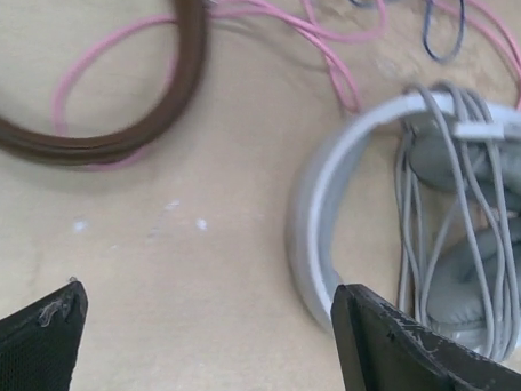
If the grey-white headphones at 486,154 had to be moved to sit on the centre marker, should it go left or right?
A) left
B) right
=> A
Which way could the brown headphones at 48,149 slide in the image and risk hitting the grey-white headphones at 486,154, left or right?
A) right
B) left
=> A
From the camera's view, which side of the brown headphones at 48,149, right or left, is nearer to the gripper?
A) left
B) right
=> B
